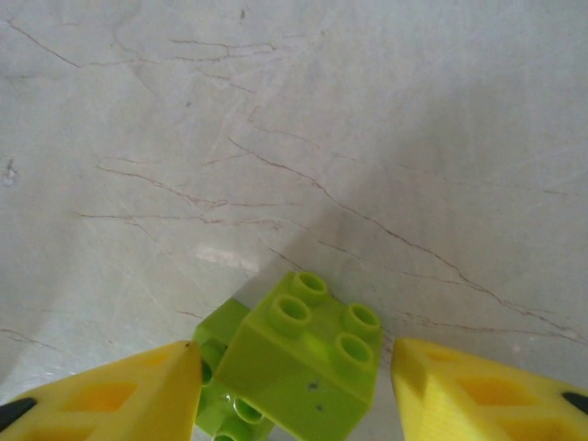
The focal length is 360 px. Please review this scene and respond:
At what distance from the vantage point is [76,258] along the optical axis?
13.3 cm

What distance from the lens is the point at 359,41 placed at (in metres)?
0.086

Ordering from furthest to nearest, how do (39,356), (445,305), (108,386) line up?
1. (39,356)
2. (445,305)
3. (108,386)

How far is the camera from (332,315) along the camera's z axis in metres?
0.093

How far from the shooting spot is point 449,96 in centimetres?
8.2

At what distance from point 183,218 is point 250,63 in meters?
0.050

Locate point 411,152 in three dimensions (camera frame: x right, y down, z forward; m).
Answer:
(0.030, -0.017, 0.088)

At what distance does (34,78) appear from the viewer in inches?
4.73

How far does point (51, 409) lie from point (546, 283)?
105mm

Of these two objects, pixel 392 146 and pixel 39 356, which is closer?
pixel 392 146

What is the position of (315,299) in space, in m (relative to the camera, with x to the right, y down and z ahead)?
(0.007, 0.020, 0.093)

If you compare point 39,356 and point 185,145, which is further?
point 39,356

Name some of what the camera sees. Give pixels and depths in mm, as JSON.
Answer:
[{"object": "yellow-green lego", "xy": [308, 353], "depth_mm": 78}]

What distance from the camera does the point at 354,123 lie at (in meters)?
0.091

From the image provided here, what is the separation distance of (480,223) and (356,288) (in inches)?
1.40

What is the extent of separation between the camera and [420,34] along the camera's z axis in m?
0.081

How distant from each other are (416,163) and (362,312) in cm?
4.1

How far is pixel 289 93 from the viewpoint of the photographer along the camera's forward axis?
0.094 m
